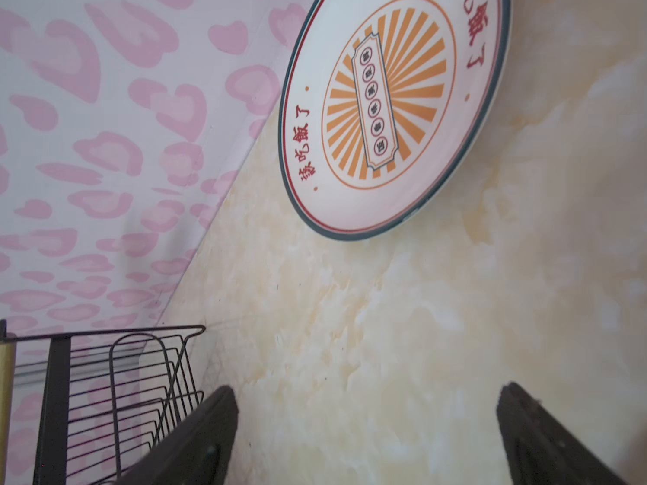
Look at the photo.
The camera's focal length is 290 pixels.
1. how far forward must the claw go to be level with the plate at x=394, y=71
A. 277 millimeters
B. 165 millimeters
B
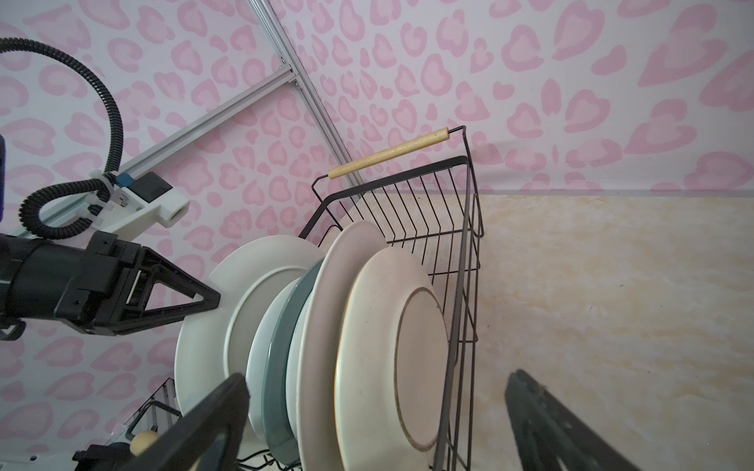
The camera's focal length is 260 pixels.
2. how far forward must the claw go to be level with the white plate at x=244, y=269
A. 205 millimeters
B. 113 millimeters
A
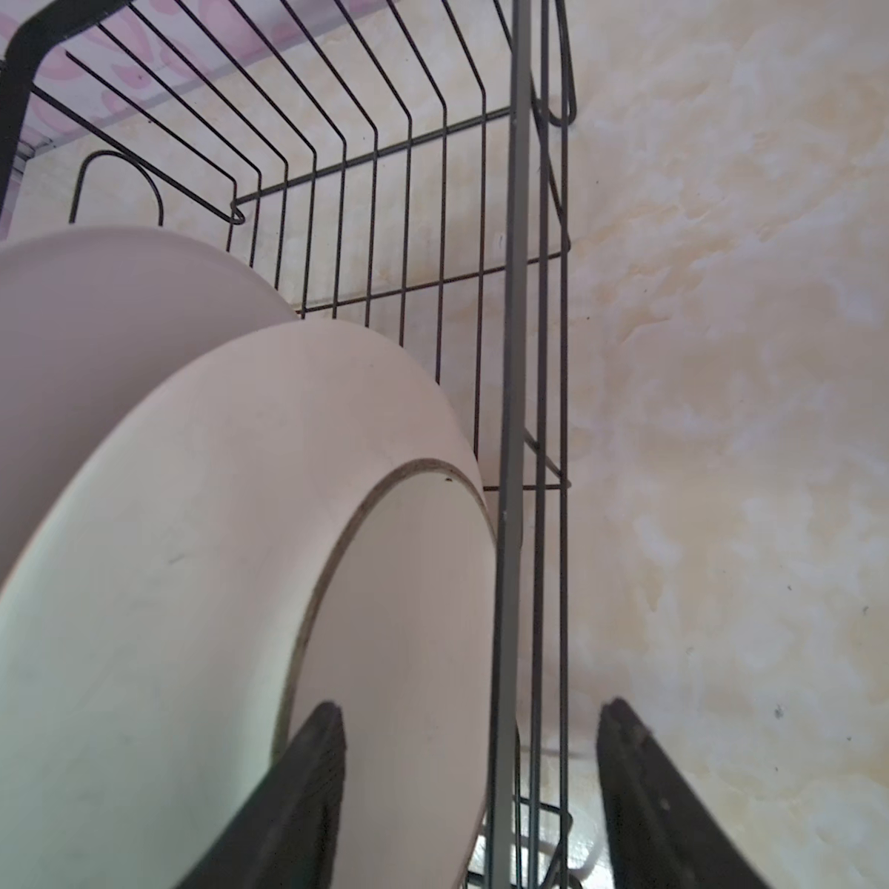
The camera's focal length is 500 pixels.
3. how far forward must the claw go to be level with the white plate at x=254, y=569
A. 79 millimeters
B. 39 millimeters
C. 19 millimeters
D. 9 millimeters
C
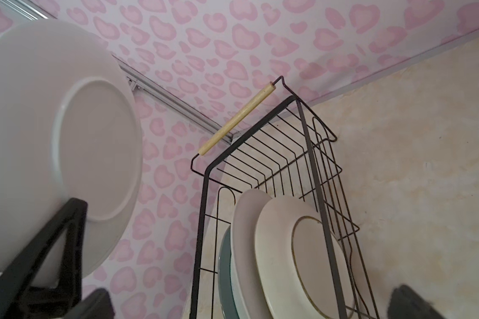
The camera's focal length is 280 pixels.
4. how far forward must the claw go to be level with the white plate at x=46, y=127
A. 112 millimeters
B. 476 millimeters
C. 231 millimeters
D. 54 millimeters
A
